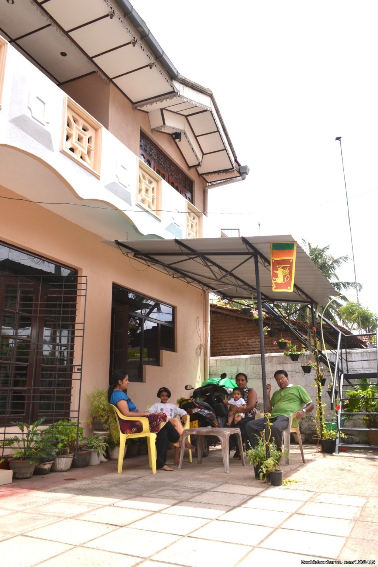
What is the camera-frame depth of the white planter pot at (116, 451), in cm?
669.9
